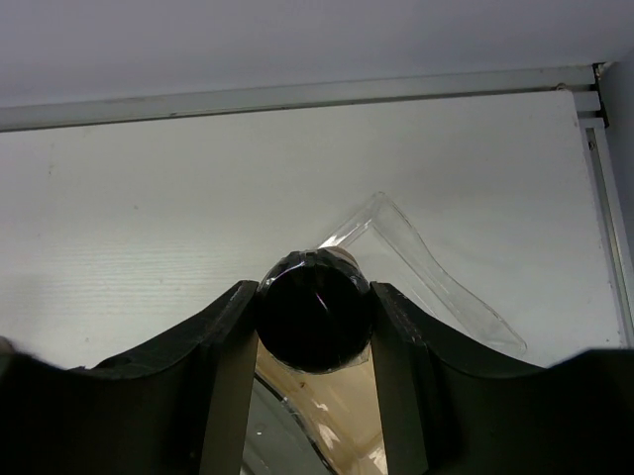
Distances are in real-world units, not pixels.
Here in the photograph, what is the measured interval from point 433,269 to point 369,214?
0.077 metres

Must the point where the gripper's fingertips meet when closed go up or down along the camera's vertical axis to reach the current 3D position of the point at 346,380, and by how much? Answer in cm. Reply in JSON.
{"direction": "down", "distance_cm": 10.5}

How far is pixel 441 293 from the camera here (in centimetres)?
34.9

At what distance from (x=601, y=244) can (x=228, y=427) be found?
0.385m

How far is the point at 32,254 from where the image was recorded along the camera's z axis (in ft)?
1.227

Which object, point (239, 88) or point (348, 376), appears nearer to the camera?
point (348, 376)

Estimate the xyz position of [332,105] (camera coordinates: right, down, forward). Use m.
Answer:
(0.019, -0.133, 0.396)

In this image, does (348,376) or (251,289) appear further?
(348,376)

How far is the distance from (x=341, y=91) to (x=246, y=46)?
10.6 centimetres

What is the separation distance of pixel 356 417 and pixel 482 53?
35.7cm

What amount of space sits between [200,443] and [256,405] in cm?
28.4

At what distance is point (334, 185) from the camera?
14.68 inches

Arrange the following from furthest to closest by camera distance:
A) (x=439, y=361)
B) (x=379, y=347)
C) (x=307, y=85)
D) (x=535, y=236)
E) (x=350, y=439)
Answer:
(x=307, y=85) > (x=535, y=236) > (x=350, y=439) > (x=379, y=347) > (x=439, y=361)

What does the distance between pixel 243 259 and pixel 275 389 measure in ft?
0.389

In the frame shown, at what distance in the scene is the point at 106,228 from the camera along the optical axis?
37.6cm

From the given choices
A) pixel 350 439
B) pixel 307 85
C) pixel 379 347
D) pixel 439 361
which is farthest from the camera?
pixel 307 85

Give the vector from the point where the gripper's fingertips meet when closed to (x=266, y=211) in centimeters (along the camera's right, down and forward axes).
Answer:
(-4.4, -4.4, 22.2)

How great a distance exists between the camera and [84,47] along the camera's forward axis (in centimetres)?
33.9

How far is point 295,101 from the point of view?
0.401 m

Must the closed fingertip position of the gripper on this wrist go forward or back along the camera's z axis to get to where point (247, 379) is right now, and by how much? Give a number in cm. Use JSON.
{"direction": "back", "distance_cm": 2.8}

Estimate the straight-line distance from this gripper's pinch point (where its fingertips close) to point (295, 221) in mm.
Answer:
223

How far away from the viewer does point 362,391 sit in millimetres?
335

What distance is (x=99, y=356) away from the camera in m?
0.353

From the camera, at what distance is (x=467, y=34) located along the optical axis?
0.346 meters

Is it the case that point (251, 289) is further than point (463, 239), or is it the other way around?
point (463, 239)

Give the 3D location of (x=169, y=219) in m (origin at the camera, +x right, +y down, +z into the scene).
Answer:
(-0.138, -0.016, 0.374)

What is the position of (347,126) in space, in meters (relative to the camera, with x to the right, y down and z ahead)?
(0.033, -0.108, 0.383)
